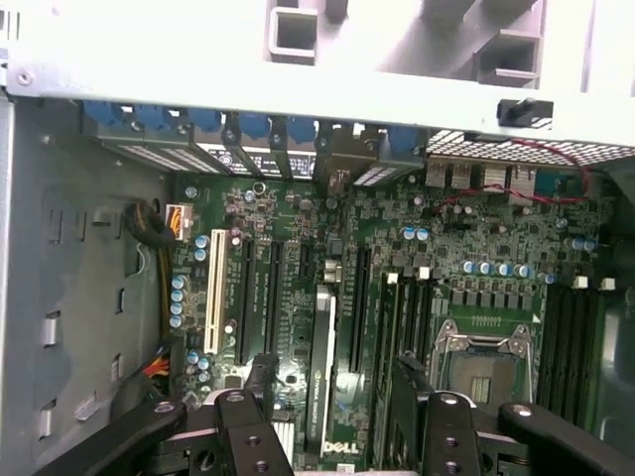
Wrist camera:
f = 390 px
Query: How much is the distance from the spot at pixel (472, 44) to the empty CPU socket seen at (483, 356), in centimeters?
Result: about 23.7 cm
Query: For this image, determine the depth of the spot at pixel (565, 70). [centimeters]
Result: about 30.6 cm
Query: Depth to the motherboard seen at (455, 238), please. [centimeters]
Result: about 28.5 cm
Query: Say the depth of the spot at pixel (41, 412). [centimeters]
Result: about 15.9 cm
